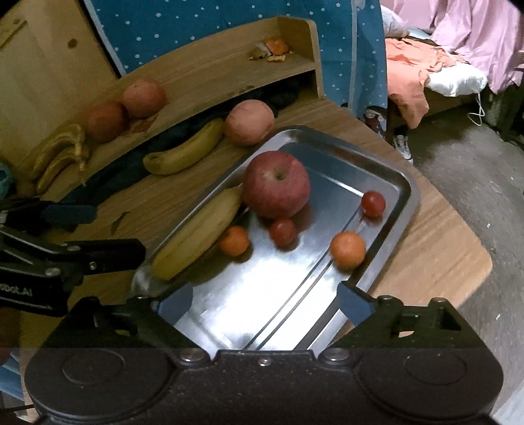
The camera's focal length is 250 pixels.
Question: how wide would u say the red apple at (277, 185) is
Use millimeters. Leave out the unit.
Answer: 65

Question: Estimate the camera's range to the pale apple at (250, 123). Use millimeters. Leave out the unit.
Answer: 282

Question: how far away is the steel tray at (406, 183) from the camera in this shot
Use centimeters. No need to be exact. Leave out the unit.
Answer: 23

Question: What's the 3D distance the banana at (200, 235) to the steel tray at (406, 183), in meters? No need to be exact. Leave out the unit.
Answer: 0.22

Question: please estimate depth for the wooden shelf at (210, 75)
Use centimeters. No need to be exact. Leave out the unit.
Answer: 35

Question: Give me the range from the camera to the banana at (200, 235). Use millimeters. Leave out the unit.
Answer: 213

